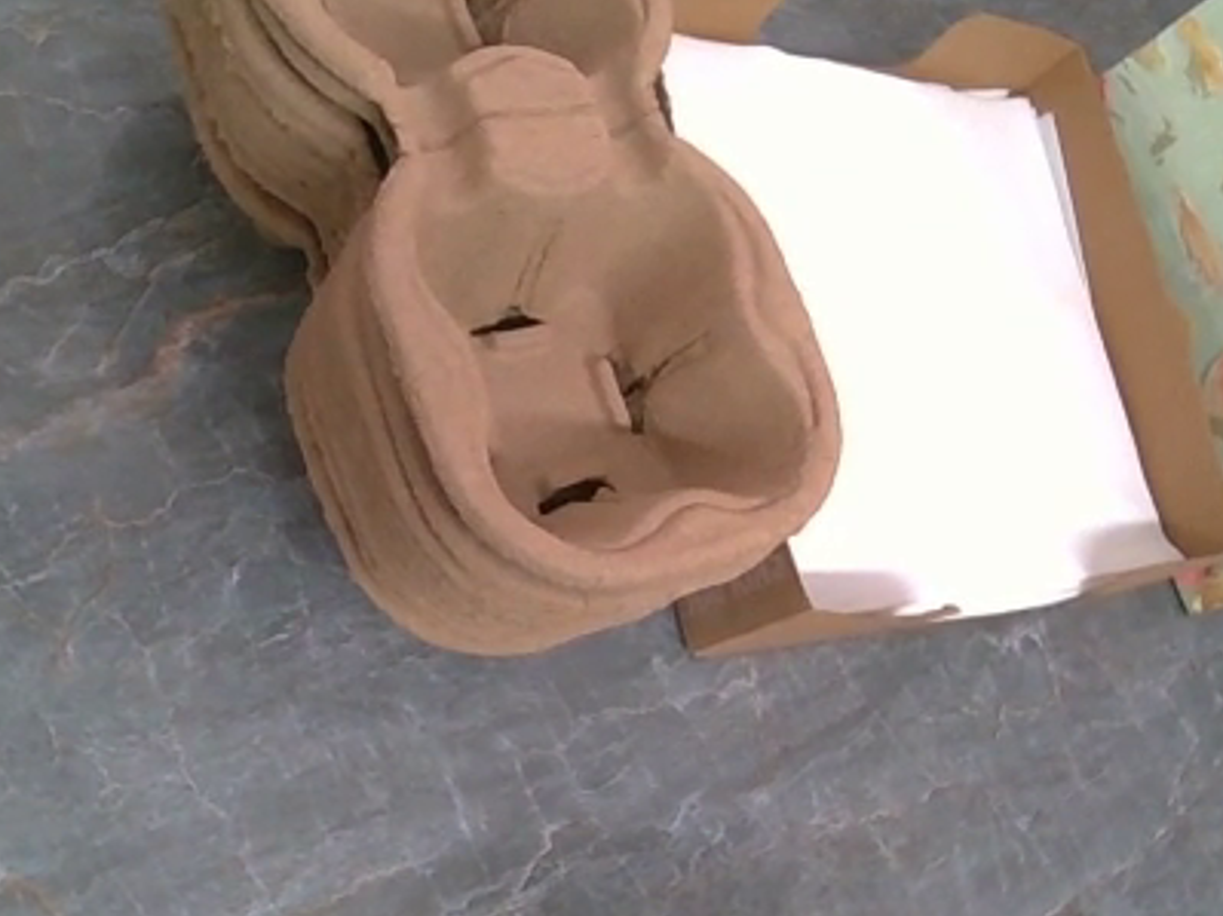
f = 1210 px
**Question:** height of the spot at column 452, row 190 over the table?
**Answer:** around 0.10 m

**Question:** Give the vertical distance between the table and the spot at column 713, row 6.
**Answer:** around 0.04 m

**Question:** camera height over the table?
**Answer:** around 0.30 m

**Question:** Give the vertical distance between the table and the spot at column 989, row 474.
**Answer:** around 0.03 m

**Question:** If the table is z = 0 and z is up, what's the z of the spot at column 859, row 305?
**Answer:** around 0.03 m

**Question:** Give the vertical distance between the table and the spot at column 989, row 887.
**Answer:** around 0.00 m

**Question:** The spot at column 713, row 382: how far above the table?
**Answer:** around 0.09 m

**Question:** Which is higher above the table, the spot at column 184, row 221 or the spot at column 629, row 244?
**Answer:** the spot at column 629, row 244

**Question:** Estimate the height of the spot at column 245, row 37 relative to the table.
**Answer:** around 0.08 m

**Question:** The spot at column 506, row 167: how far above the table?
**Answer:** around 0.10 m

